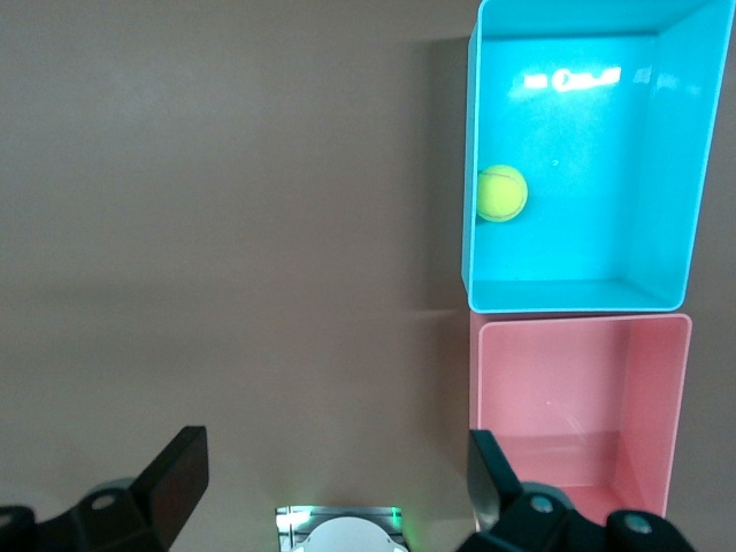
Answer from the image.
If I want the fingers aimed exactly at the yellow-green tennis ball at (501, 184), how do I shift them without going forward, in inches? Round it. Reply in plain English. Answer: Needs 7 in right and 5 in up to point at the yellow-green tennis ball at (501, 184).
What's the forward offset of the yellow-green tennis ball at (501, 184) from the fingertips along the tool axis, in inches? Round it. Reply in plain English. Answer: 15 in forward.
